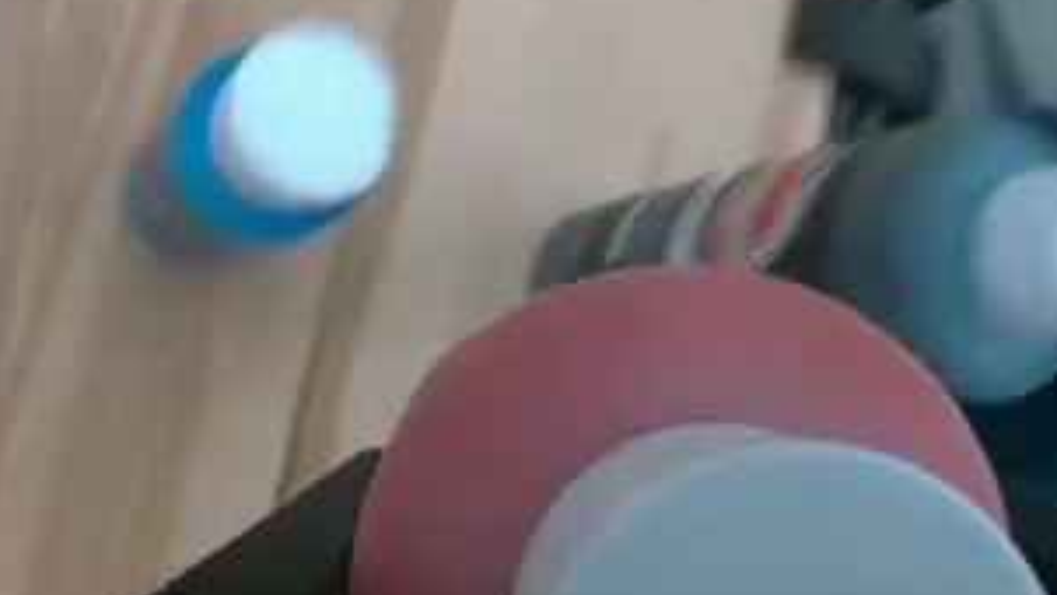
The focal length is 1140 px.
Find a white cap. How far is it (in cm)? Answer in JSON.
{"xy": [309, 99], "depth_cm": 17.2}
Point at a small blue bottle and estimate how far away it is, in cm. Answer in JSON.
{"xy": [264, 162], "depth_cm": 16.8}
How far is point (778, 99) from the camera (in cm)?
34.5
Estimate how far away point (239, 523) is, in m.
0.26
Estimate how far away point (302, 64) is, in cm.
17.1
